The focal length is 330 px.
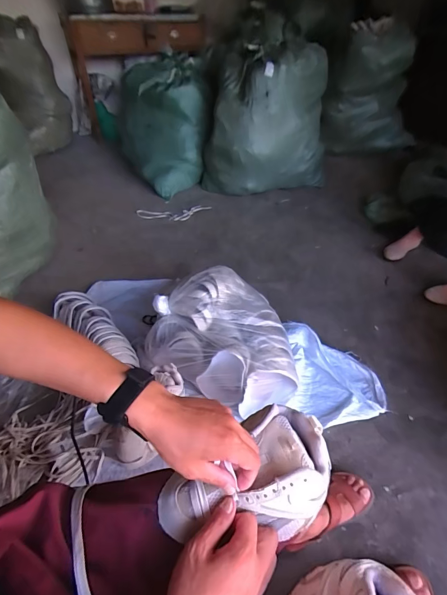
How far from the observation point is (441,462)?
0.865 meters

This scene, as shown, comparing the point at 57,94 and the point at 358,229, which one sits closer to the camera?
the point at 358,229

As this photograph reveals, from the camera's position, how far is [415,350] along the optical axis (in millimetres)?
1134

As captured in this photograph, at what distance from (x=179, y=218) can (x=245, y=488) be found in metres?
1.441

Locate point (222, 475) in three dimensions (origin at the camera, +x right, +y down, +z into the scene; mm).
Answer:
(-1, 197, 361)

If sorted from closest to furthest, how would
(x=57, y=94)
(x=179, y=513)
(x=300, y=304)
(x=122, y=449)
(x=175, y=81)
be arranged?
(x=179, y=513) < (x=122, y=449) < (x=300, y=304) < (x=175, y=81) < (x=57, y=94)

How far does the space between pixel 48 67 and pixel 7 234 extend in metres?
1.238

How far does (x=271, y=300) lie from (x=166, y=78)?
1.088m

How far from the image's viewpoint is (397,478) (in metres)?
0.834

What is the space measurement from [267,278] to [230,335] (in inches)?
21.12

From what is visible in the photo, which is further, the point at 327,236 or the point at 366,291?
the point at 327,236

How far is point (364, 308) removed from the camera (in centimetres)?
126.6

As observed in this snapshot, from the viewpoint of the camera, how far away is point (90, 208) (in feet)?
5.720

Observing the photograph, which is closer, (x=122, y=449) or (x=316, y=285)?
(x=122, y=449)

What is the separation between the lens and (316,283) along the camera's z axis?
1.353m

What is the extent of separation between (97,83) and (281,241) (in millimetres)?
1380

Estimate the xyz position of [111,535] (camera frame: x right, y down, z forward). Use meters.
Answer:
(-0.125, 0.264, 0.362)

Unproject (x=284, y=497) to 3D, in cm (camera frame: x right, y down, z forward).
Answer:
(6.6, 21.9, 35.7)

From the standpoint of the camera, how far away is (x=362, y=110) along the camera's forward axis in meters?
1.869

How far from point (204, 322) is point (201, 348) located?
8.9cm

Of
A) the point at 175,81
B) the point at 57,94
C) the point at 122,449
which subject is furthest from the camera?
the point at 57,94

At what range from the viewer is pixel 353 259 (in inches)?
56.45

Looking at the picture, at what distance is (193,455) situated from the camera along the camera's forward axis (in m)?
0.334
